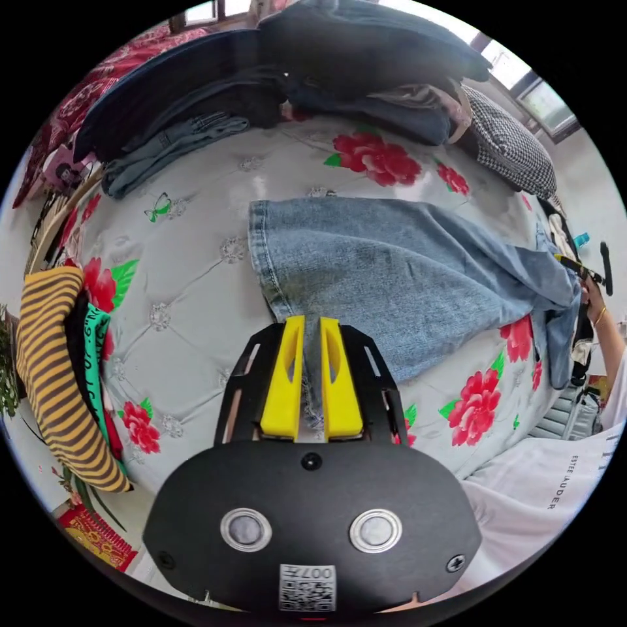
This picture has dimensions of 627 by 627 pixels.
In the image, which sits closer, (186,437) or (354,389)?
(354,389)

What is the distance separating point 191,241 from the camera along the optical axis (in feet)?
0.591

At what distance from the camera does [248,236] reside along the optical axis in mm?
182

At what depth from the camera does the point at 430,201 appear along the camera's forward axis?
0.215 metres

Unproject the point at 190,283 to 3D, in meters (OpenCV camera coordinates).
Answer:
(-0.142, -0.041, 0.178)

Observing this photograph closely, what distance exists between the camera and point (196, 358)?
0.175 m

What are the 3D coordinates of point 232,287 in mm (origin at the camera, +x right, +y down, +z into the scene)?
(-88, -35, 183)

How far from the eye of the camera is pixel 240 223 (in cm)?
18.7

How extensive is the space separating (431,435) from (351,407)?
8.89 inches

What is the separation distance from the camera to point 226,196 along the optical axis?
18.7 cm

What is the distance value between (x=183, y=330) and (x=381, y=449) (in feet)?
0.699

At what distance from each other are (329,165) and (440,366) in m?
0.307

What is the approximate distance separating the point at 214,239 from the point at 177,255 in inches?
2.07

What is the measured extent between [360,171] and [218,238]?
0.697ft

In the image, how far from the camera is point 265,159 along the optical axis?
0.195m

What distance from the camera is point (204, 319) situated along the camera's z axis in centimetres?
17.8

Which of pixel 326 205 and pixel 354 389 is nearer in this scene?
pixel 354 389

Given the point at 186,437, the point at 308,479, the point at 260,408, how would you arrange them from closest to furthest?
the point at 308,479
the point at 260,408
the point at 186,437

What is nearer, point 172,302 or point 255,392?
point 255,392

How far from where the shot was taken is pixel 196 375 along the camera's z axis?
0.174 metres

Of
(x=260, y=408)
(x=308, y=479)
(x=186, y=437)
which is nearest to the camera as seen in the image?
(x=308, y=479)

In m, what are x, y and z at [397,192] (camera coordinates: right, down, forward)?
(0.117, -0.182, 0.210)

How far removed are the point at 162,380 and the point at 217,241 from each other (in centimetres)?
17.8
